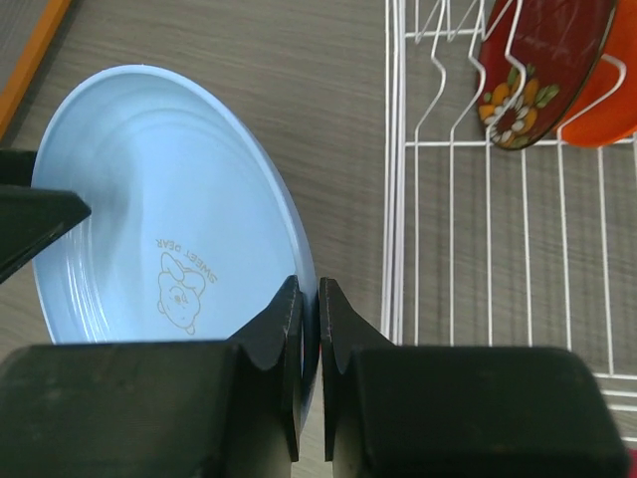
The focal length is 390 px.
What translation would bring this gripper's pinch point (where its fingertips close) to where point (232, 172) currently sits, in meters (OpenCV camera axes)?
(-0.033, -0.045, 0.011)

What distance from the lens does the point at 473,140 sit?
36.5cm

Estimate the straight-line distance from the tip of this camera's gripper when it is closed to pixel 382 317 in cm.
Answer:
22.1

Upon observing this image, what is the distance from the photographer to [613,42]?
28.7 cm

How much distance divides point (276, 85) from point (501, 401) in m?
0.419

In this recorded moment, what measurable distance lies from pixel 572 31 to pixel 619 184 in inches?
6.29

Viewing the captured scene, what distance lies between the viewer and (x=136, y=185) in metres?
0.193

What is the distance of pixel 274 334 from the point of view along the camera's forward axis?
0.292 ft

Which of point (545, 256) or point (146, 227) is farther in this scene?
point (545, 256)

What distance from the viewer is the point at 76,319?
0.711ft

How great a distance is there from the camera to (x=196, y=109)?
158mm

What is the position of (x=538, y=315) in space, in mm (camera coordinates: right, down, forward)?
(188, 66, 333)

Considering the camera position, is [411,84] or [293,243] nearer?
[293,243]

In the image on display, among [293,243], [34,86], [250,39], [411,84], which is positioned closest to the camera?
[293,243]

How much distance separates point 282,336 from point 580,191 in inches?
13.97

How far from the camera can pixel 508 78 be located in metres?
0.326

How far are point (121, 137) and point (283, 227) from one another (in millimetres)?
101

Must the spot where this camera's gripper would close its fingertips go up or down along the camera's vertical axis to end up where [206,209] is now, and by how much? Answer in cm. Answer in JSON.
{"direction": "up", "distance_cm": 3.1}

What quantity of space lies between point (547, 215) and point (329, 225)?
196 millimetres

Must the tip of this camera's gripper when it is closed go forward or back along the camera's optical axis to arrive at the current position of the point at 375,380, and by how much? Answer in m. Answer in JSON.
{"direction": "back", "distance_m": 0.111}

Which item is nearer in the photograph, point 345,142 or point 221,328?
point 221,328

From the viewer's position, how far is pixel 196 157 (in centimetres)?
17.0

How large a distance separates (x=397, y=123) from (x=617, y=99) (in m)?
0.169

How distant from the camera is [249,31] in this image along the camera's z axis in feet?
1.387

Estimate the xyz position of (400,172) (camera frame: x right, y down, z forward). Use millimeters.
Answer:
(77, -63, 372)

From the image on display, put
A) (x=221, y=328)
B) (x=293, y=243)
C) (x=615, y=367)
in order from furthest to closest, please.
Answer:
(x=615, y=367) → (x=221, y=328) → (x=293, y=243)

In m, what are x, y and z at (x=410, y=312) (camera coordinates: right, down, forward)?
(0.082, 0.067, 0.352)
